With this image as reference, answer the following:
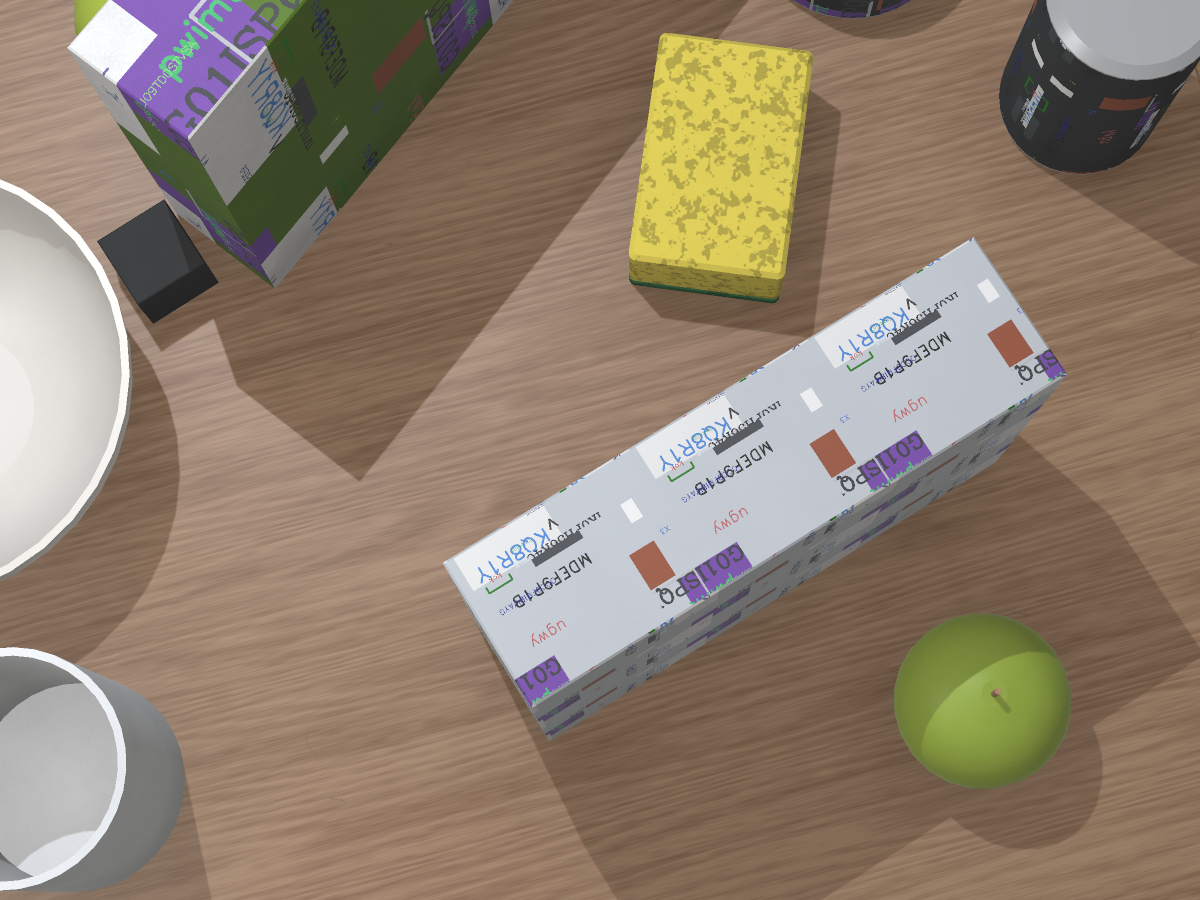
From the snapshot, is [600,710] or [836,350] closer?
[836,350]

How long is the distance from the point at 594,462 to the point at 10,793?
268mm

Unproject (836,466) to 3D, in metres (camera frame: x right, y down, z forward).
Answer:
(0.080, 0.006, 0.788)

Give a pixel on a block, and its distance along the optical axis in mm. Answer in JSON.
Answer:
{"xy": [157, 261], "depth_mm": 940}

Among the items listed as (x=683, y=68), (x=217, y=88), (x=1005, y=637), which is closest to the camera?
(x=217, y=88)

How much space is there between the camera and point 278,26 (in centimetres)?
78.7

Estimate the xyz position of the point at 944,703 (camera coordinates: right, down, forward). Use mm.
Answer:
(129, 95, 875)

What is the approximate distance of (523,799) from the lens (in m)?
0.928

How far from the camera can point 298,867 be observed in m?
0.925

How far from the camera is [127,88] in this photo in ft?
2.572

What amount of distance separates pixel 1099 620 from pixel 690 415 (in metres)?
0.239

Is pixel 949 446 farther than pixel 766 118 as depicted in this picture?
No

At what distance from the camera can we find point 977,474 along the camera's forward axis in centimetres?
95.1

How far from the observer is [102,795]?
92.7cm

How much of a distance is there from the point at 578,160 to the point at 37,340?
236 mm

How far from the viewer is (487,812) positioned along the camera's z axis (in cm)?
92.8

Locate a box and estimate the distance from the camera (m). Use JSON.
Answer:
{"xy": [757, 488], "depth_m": 0.787}

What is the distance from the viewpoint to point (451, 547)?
0.948m

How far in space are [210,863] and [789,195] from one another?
35.1 cm
